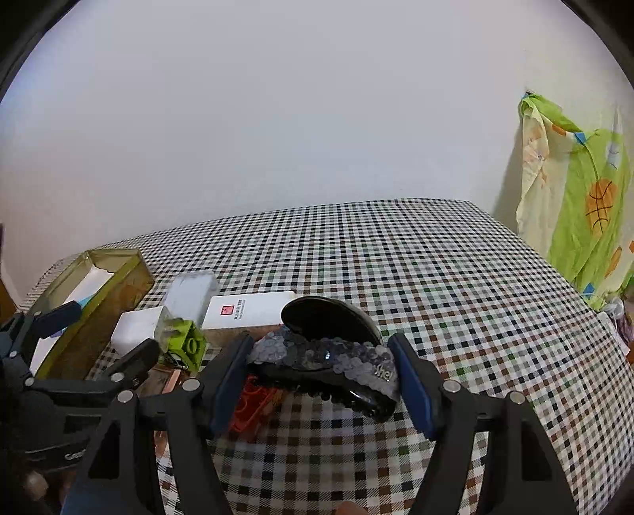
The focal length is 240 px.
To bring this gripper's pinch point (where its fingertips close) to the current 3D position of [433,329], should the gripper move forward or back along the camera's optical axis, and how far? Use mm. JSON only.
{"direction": "forward", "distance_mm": 56}

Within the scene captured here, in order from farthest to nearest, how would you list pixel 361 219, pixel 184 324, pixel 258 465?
pixel 361 219 → pixel 184 324 → pixel 258 465

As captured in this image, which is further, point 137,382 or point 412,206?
point 412,206

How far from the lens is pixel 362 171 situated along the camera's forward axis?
40.8cm

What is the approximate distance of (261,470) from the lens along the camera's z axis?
0.346 feet

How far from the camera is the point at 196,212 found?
1.417 ft

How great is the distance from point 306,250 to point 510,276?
0.864 ft

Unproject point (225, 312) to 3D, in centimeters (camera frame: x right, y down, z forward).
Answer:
(-7.3, 3.0, 18.4)

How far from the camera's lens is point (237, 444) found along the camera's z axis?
0.119 meters

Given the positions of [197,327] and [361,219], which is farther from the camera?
[361,219]

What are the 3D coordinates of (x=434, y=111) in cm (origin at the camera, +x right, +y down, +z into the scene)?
(21.2, -29.6, 33.6)

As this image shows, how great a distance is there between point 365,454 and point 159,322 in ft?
0.530

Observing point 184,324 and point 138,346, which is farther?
point 184,324

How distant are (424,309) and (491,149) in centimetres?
43.7

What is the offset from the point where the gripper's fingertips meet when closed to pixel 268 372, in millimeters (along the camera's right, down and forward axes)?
(-20, 2, -40)

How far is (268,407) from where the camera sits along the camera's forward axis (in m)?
0.129

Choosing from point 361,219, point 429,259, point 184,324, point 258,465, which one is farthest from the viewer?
point 361,219

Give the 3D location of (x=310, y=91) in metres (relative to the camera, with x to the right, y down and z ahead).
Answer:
(-0.013, -0.299, 0.318)

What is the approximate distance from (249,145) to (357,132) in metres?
0.186

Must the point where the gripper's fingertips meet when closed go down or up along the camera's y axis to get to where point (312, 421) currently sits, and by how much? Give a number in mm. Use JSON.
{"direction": "down", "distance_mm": 55}

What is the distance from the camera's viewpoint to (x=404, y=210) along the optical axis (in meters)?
0.402

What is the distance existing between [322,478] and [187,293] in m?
0.195

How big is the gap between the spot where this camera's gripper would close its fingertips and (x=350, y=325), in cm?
3.8

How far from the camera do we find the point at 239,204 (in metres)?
0.430

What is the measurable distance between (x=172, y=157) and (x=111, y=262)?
223mm

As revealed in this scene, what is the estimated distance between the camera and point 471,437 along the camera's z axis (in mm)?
46

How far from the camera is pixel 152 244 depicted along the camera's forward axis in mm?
390
